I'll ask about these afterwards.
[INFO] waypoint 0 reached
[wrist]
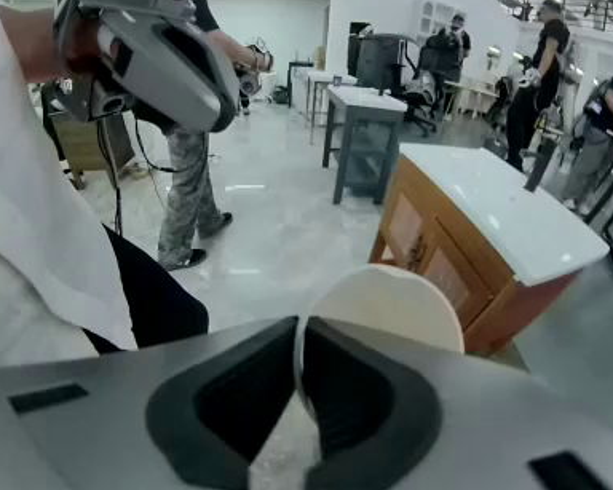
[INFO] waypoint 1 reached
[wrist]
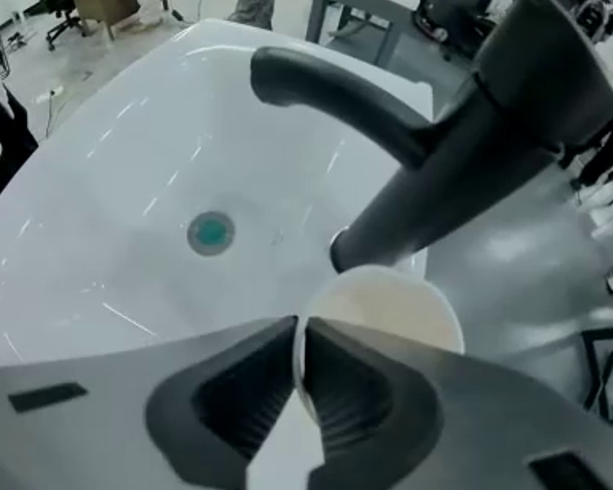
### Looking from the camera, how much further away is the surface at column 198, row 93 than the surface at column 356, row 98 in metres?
0.17

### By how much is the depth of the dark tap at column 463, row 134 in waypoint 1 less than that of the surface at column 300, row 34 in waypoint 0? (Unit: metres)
3.47

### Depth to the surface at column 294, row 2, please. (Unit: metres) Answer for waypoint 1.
1.80

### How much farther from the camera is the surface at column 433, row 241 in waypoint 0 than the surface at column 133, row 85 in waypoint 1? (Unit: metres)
0.42

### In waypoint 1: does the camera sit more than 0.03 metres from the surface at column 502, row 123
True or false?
true

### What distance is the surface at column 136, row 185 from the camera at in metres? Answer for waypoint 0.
1.71

